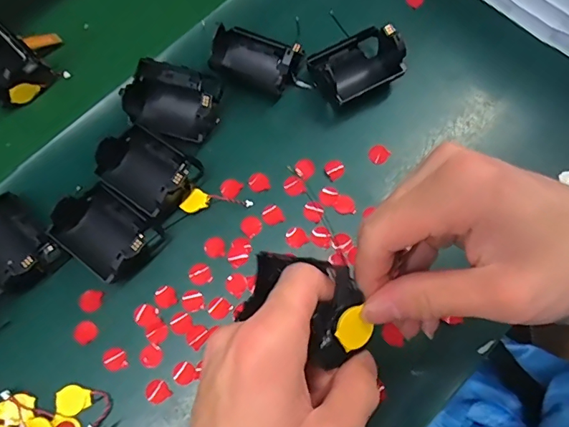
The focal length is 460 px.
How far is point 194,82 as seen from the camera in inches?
14.74

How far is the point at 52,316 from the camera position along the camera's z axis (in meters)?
0.34

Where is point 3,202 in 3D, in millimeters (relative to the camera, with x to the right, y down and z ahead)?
(-216, -9, 353)

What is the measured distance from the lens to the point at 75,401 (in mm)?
322

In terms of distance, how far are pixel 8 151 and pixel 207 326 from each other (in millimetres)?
234

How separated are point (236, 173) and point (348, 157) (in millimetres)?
94

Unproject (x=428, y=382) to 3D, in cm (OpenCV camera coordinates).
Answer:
(10.3, 12.1, 32.7)

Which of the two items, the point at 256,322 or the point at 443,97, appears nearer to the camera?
the point at 256,322

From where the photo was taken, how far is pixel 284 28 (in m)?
0.42

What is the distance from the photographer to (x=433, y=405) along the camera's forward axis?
32.6 centimetres

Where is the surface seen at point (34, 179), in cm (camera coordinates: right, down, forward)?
(-20.0, -2.7, 36.6)

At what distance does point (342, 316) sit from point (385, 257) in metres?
0.03

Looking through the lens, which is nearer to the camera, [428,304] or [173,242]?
[428,304]

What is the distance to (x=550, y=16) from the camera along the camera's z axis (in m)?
0.39

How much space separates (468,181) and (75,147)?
12.55 inches

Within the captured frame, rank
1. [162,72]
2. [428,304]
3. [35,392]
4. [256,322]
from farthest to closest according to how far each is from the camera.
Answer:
[162,72], [35,392], [428,304], [256,322]

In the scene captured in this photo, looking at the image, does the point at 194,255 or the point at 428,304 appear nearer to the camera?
the point at 428,304

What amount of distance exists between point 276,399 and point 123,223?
0.23 meters

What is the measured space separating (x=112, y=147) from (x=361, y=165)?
0.20 meters

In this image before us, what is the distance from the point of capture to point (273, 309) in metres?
0.18

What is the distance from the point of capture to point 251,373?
0.543 ft

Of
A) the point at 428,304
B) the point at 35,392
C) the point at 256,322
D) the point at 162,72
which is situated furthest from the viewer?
the point at 162,72

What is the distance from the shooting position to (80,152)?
37.9 centimetres
